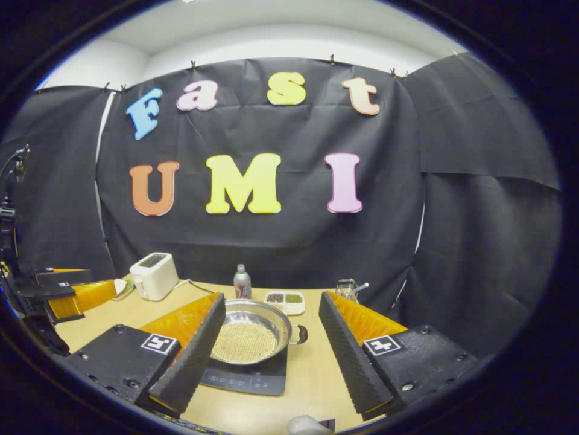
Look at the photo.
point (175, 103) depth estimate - 30.2 in
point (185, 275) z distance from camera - 35.6 in
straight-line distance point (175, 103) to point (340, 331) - 48.9 in
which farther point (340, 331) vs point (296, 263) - Point (296, 263)
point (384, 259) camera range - 34.4 in
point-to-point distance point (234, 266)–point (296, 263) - 12.1 in
